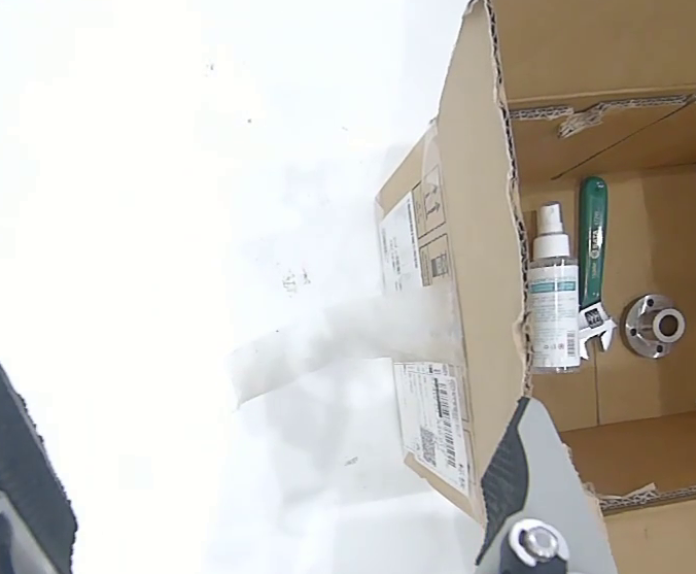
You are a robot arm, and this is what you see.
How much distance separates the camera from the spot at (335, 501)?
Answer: I'd estimate 16.6 in.
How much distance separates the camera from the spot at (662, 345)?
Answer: I'd estimate 18.3 in.
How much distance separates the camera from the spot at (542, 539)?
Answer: I'd estimate 3.4 in.
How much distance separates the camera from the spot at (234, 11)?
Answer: I'd estimate 17.6 in.
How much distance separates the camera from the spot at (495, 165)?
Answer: I'd estimate 7.7 in.
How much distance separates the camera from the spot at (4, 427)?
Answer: I'd estimate 3.4 in.
